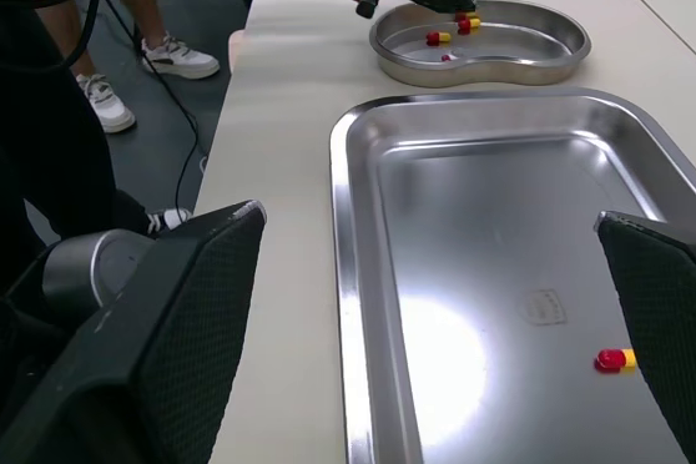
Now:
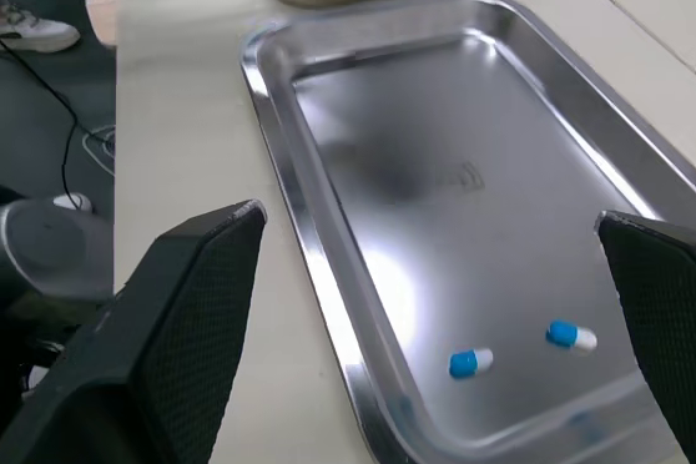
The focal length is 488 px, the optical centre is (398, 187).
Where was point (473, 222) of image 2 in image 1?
[545, 363]
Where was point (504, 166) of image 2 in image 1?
[594, 299]
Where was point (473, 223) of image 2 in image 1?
[545, 365]
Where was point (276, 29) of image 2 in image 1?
[372, 106]
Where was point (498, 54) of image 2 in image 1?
[608, 161]
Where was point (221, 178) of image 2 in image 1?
[285, 255]
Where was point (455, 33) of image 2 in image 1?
[562, 132]
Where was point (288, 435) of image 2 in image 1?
out of view
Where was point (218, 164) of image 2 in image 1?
[287, 238]
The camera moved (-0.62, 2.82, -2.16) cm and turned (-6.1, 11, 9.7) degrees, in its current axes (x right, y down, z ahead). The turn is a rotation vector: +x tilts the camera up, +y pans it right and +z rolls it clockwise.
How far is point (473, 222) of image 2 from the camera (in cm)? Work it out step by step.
In image 1: (545, 363)
Lens distortion: small
Corrected for the turn = (545, 363) rotated by (6.1, -11, -9.7) degrees = (466, 283)
Shift in y = 283 - 222 = 61 px
Pixels from centre = 283 - 187 = 96 px
Depth = (focal length * move down - pixels from centre * move ahead) / shift = (488 * 2.82 - 96 * (-2.16)) / 61 = (1376.16 - (-207.36)) / 61 = 1583.52 / 61 = 26.0 cm
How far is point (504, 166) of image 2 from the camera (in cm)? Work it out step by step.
In image 1: (594, 299)
Lens distortion: small
Corrected for the turn = (594, 299) rotated by (6.1, -11, -9.7) degrees = (501, 216)
Shift in y = 216 - 166 = 50 px
Pixels from centre = 216 - 187 = 29 px
Depth = (focal length * move down - pixels from centre * move ahead) / shift = (488 * 2.82 - 29 * (-2.16)) / 50 = (1376.16 - (-62.64)) / 50 = 1438.8 / 50 = 28.8 cm
